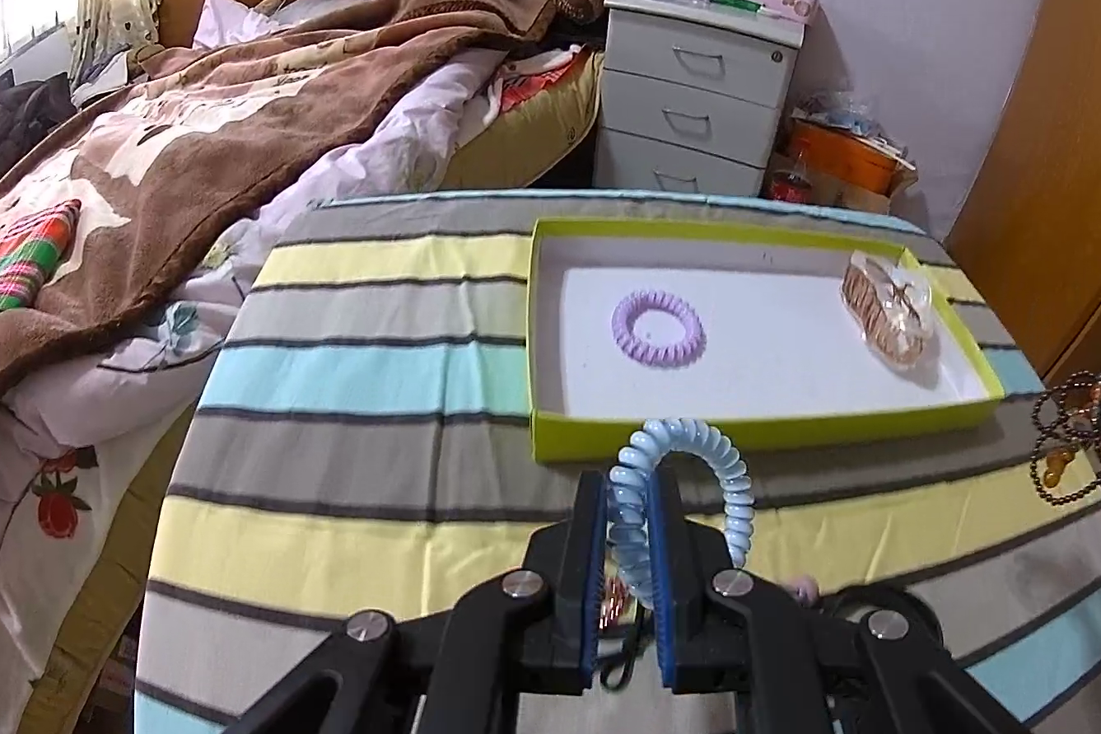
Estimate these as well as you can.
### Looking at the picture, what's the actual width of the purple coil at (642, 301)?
5.1 cm

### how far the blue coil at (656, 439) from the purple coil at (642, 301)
17.1 cm

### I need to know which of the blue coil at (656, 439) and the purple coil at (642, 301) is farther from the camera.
the purple coil

